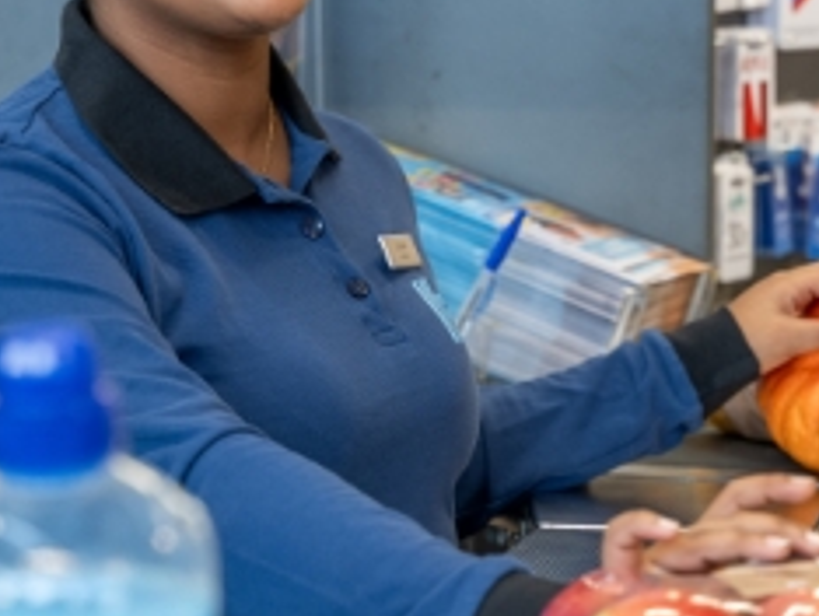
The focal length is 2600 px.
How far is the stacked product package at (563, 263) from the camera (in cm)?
291.2
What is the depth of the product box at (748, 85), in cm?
333.6
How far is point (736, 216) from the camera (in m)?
3.21
